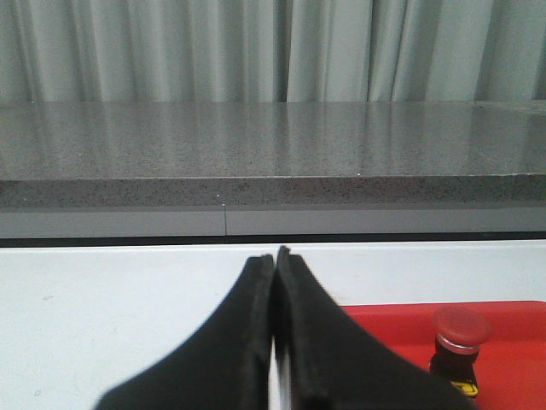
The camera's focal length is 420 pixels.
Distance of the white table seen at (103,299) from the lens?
roughly 0.457 metres
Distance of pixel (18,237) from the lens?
roughly 0.577 metres
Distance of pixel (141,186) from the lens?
roughly 0.540 metres
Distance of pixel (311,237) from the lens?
roughly 0.589 metres
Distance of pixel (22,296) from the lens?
roughly 0.462 metres
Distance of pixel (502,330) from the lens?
roughly 0.387 metres
